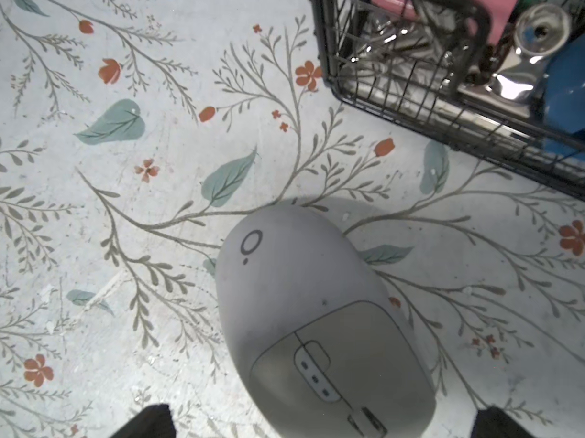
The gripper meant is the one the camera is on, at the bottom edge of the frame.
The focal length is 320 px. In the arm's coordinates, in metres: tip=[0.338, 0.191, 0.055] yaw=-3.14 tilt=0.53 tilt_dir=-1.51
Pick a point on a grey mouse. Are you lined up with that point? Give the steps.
Grey mouse: pixel (323, 342)
Where the gripper would land: (329, 403)
Offset right in the picture ≈ -0.002 m
Offset up in the picture ≈ 0.020 m
Picture right, in the arm's axes = (cos(yaw), sin(yaw)) = (cos(-3.14), sin(-3.14)) = (-1.000, -0.002)
Picture up, in the arm's axes = (-sin(yaw), cos(yaw)) = (0.002, -1.000)
Move = offset right · picture right + offset up · picture up = -0.002 · (-1.000, -0.002) + 0.020 · (0.002, -1.000) = (0.002, -0.020) m
Target = tip + move = (0.338, 0.191) + (0.002, -0.020) = (0.340, 0.171) m
Length of the move = √(0.002² + (-0.020)²) = 0.02010 m
Lined up (within 0.02 m)? 0.02010 ≥ 0.02, so no
